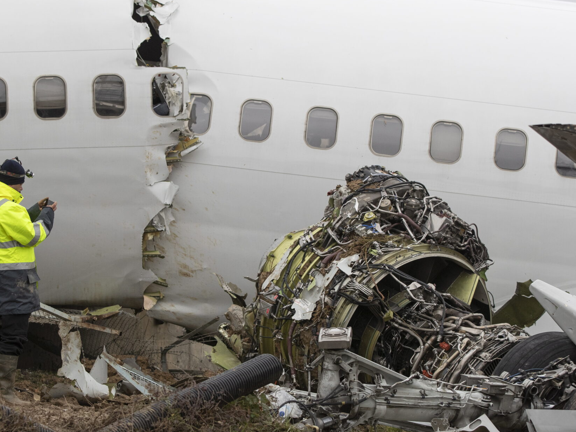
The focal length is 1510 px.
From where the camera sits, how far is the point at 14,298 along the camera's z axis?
13.3 meters

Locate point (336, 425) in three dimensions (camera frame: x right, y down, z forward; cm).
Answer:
(40, 174, 1265)

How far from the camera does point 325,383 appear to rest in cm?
1307

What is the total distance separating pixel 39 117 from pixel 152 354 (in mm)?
3815

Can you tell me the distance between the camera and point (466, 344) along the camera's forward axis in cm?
1380

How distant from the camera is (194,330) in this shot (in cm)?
1900

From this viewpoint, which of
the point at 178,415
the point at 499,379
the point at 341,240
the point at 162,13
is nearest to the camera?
the point at 178,415

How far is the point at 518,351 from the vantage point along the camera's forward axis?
13229mm

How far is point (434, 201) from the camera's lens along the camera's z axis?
15828 millimetres

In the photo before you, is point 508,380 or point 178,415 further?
point 508,380

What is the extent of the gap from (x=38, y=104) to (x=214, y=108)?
210cm

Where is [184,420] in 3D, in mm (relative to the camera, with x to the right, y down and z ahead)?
(-707, 1395, 10332)

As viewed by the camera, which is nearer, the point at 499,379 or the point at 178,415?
the point at 178,415

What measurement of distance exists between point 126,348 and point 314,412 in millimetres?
6938

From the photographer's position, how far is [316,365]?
544 inches

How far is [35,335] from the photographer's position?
756 inches

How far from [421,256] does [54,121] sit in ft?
16.1

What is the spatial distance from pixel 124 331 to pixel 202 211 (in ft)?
6.92

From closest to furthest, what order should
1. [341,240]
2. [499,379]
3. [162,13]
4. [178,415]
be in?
[178,415]
[499,379]
[341,240]
[162,13]

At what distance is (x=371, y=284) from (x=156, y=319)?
18.2ft

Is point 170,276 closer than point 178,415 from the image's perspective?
No

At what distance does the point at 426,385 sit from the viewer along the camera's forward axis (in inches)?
502

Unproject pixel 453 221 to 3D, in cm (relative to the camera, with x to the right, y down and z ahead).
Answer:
(169, 6, 1547)
